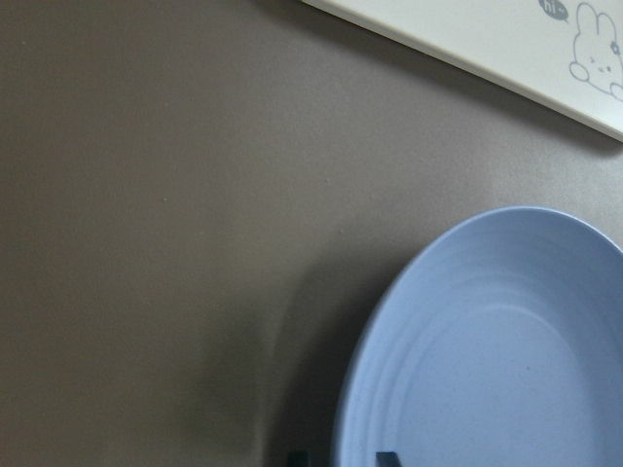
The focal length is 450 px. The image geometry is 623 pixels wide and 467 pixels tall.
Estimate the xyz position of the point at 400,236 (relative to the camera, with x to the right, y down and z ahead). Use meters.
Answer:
(0.042, 0.000, 0.214)

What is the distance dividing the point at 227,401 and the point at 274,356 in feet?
0.079

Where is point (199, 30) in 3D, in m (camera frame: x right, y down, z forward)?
(-0.046, -0.084, 0.185)

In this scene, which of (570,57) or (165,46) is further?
(570,57)

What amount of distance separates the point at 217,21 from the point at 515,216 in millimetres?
159

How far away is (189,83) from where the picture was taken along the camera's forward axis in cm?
18.0

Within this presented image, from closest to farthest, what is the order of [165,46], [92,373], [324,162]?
[92,373] → [165,46] → [324,162]

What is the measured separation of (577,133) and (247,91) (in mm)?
216

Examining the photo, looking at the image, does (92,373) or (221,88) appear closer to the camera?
(92,373)

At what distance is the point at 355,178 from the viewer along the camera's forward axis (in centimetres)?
20.8

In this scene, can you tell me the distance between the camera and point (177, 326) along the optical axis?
16.5 cm

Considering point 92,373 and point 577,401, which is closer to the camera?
point 92,373

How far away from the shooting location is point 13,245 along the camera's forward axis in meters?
0.146

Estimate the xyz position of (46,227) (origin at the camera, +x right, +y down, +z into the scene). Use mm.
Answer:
(-89, -3, 151)

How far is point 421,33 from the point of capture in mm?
233

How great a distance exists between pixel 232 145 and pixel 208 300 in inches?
2.47

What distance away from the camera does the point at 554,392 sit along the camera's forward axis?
241mm

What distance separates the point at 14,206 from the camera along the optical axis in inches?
5.83

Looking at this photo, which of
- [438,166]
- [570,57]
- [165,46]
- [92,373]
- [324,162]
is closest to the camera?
[92,373]

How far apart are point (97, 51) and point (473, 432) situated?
0.229m

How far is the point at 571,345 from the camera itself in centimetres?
25.0

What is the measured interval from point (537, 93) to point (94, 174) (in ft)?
0.782

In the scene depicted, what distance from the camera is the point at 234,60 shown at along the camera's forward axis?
19.0 centimetres
